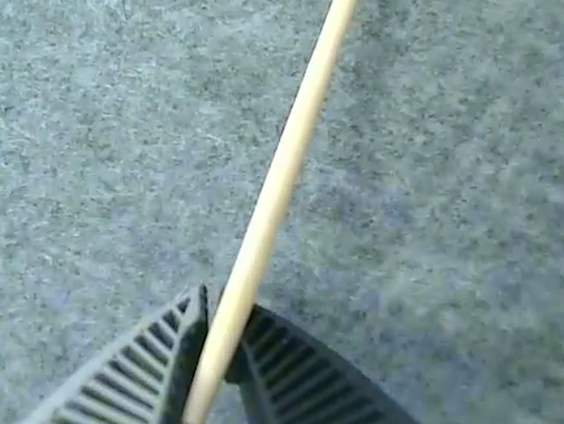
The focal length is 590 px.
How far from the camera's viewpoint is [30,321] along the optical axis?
0.15 meters

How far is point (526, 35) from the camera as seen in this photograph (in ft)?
0.54

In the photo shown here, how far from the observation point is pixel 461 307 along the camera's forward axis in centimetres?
14.9

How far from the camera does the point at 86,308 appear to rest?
0.493 feet

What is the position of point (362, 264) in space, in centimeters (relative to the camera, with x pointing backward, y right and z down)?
(-15.2, 2.1, 1.3)

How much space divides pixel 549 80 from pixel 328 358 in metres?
0.10

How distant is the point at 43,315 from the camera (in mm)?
150

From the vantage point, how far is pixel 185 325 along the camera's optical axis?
0.11m

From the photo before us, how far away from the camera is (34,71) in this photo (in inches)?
6.54

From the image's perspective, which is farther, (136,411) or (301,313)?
(301,313)

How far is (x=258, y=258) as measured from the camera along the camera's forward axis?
111mm

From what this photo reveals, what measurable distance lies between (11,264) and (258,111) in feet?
0.26

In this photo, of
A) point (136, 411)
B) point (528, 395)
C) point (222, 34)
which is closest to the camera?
point (136, 411)

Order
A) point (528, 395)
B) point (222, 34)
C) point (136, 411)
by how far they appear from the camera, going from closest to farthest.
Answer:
point (136, 411), point (528, 395), point (222, 34)

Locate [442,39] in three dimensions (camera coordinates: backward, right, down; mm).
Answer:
(-166, 44, -48)

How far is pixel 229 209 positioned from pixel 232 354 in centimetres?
5.3

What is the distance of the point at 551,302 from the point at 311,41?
93 mm

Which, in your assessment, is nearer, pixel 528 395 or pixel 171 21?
pixel 528 395

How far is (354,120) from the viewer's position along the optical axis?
161 mm

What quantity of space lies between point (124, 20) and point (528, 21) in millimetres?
114

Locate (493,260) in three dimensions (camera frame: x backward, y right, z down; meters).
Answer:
(-0.152, 0.053, 0.012)

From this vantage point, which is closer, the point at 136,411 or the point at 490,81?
the point at 136,411
